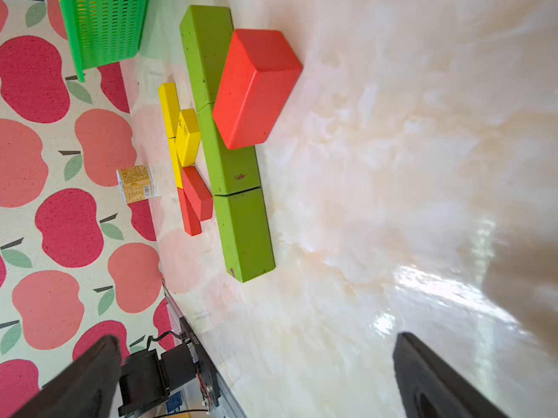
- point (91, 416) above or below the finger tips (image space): below
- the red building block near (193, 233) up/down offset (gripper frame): down by 12.6 centimetres
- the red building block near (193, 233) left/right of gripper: left
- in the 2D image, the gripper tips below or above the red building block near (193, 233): below
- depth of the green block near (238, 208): 20.6 centimetres
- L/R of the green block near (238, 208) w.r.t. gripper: left
